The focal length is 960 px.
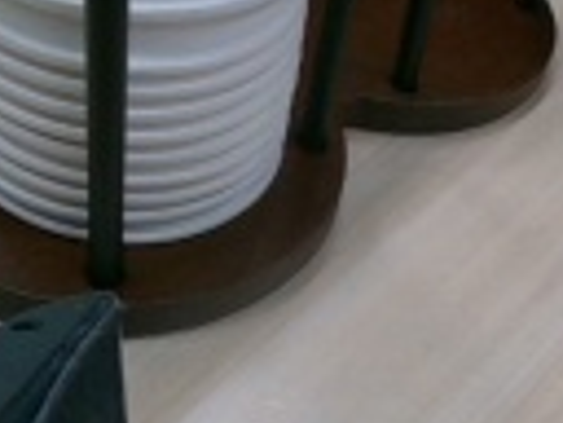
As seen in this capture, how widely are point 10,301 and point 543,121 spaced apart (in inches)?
6.17

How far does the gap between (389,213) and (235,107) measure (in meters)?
0.06

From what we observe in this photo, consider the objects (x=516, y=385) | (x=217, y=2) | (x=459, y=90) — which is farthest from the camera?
(x=459, y=90)

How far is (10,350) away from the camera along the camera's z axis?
0.277ft

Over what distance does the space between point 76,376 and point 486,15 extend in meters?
0.23

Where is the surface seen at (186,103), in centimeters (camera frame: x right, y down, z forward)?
(-1.7, -2.0, 18.2)

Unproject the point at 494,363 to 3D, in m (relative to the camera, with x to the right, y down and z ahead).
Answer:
(0.047, 0.034, 0.207)

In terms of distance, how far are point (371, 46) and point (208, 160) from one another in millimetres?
89

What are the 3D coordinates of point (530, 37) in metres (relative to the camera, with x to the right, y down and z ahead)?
(0.074, -0.052, 0.283)

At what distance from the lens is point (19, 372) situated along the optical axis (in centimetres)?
7.9

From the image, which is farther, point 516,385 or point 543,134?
point 543,134

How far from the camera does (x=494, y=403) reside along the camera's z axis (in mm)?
199

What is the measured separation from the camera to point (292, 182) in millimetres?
225

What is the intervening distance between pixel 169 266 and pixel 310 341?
3.4 cm

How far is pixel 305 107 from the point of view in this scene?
0.23 m

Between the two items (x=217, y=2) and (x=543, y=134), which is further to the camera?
(x=543, y=134)

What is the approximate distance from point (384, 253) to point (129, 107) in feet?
0.25

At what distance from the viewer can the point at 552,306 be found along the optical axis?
8.70 inches

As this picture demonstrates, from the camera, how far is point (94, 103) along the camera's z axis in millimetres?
160

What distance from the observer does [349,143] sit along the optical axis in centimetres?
25.4

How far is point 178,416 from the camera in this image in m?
0.19

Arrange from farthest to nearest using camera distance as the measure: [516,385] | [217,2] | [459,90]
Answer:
[459,90], [516,385], [217,2]
